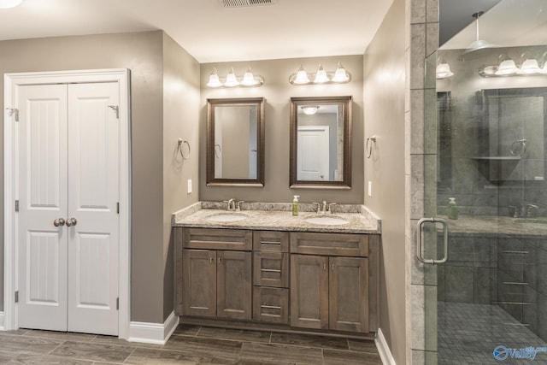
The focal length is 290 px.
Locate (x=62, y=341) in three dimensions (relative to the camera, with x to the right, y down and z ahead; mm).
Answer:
(-1694, 1278, 2340)

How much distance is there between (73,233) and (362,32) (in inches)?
115

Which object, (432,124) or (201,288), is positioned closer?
(432,124)

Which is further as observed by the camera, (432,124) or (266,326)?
(266,326)

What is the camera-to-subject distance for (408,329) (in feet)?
5.51

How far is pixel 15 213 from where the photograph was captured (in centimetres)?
250

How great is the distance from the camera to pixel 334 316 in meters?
2.36

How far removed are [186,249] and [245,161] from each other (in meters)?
1.08

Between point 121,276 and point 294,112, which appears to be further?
point 294,112

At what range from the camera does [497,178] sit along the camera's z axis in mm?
1424

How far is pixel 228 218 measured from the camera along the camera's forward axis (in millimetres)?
2887

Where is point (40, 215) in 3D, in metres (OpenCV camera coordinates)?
(-1.98, 0.28, 2.47)

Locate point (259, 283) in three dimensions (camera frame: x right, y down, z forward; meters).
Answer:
(-0.12, 0.85, 2.45)

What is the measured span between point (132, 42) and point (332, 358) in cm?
292

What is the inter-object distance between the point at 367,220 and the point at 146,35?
2.42m

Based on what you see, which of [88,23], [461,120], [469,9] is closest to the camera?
[461,120]

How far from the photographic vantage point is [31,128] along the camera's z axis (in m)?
2.47

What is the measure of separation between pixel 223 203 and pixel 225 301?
3.33 ft

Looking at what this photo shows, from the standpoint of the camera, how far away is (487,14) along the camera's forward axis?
54.9 inches

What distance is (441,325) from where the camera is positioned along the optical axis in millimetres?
1618

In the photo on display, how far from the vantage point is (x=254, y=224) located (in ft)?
8.13

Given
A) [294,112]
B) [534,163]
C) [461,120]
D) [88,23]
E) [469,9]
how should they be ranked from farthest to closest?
[294,112] > [88,23] > [469,9] > [461,120] > [534,163]

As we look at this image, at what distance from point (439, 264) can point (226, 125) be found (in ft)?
7.70
